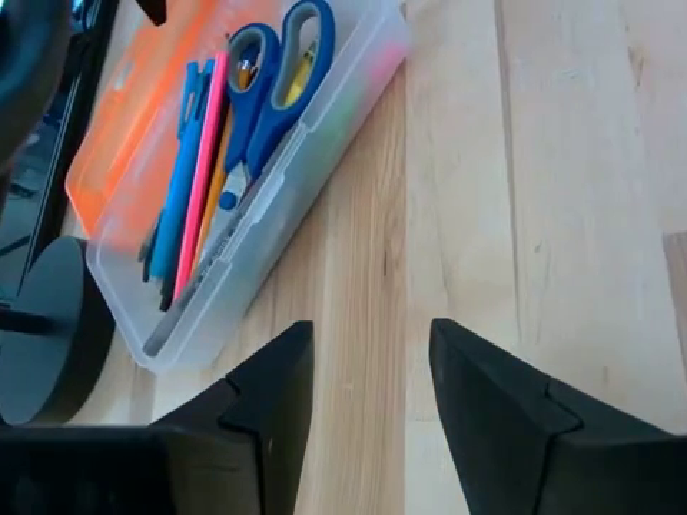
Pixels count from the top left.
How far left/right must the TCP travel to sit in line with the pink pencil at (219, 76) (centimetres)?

Left by 8cm

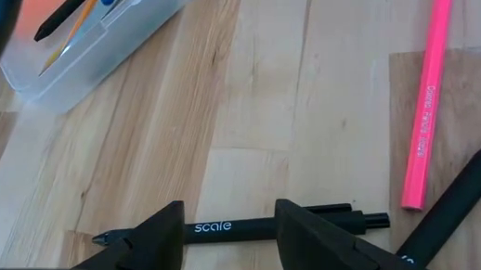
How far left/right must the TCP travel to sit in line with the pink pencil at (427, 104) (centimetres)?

Right by 9cm

